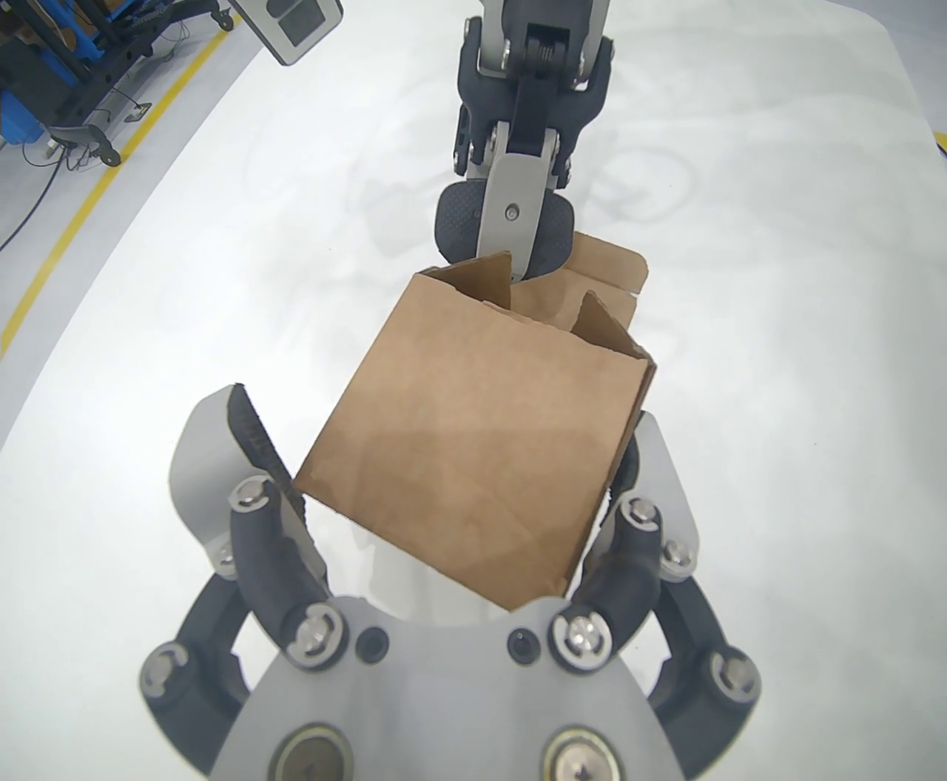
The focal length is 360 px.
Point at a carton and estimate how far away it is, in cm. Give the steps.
Location: (475, 440)
Endpoints: (385, 324), (619, 459)
Apparent size = √((619 - 385)² + (459 - 324)²) = 270 px
Actual size ≈ 8.1 cm
Distance = focal length · actual size / apparent size = 360 · 8.1 / 270 = 10.8 cm
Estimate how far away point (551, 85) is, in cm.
10.1
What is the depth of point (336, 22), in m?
0.131
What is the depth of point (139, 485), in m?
0.194
